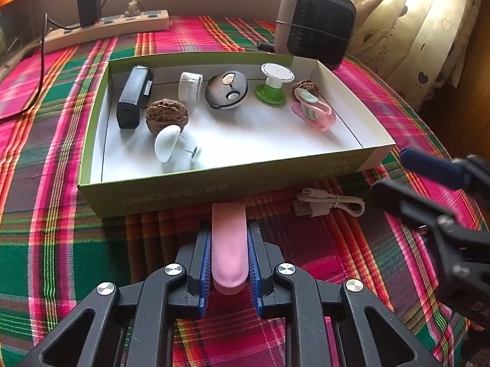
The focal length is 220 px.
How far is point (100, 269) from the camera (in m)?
0.103
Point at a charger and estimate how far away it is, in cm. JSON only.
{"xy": [89, 8], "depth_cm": 26.4}
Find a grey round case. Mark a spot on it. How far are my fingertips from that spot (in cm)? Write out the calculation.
Where the fingertips would meet: at (226, 227), depth: about 13.1 cm
Grey round case: at (227, 90), depth: about 19.0 cm
Forward = object depth - fingertip depth = 19.0 - 13.1 = 5.9 cm
Right of the fingertips: about 0.1 cm
Down from the fingertips: about -10.5 cm
Total distance = sqrt(forward^2 + right^2 + down^2) = sqrt(5.9^2 + 0.1^2 + (-10.5)^2) = 12.0 cm
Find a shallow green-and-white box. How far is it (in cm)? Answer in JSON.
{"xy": [227, 193], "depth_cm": 13.5}
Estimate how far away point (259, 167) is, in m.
0.121
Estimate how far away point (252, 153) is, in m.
0.171
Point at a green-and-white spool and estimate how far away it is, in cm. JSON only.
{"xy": [273, 82], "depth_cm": 20.2}
